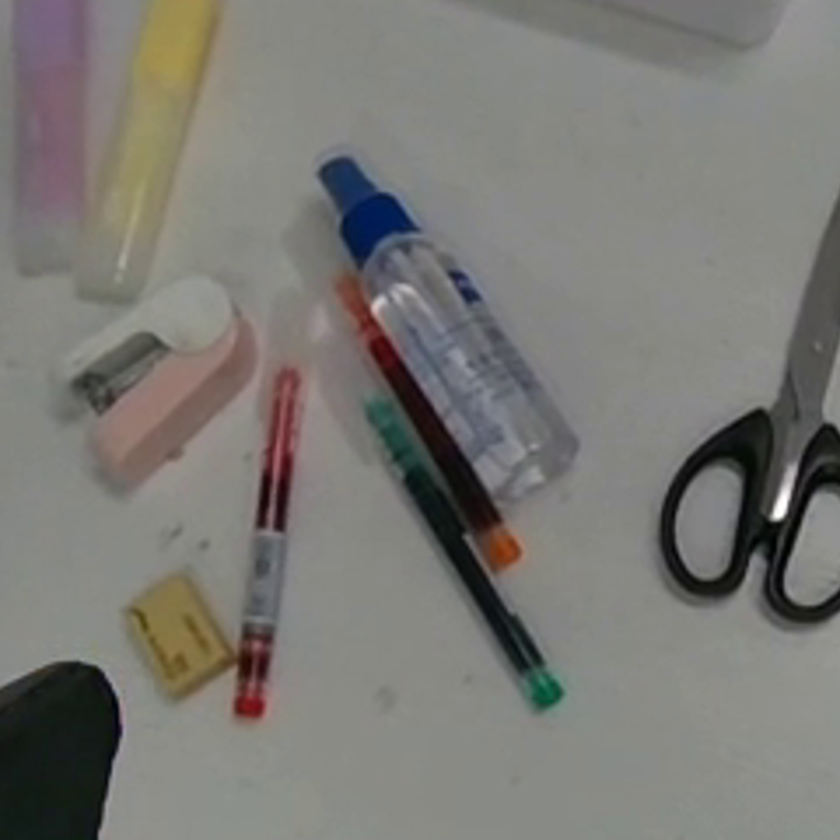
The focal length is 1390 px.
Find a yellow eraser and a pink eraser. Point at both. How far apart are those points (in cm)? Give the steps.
Yellow eraser: at (183, 649), depth: about 42.1 cm
Pink eraser: at (208, 369), depth: about 43.3 cm
Difference across the image: about 8.7 cm
Depth difference = 43.3 - 42.1 = 1.2 cm
Straight-line distance = sqrt(difference across the image^2 + depth difference^2) = sqrt(8.7^2 + 1.2^2) = 8.8 cm
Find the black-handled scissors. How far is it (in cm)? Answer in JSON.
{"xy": [792, 463], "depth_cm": 42.1}
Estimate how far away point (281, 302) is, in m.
0.46
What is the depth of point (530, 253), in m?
0.46
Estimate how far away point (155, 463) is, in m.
0.45
